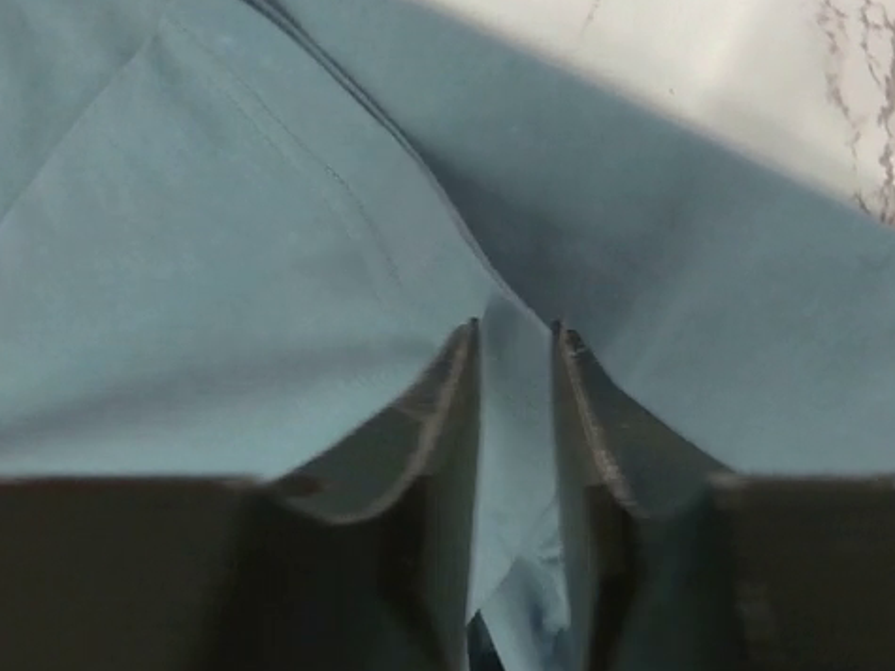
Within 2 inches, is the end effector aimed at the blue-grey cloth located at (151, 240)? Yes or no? No
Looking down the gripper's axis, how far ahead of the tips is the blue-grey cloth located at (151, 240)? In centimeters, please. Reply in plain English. The fingertips would draw even with the blue-grey cloth located at (151, 240) after a forward move of 5.4 centimeters.
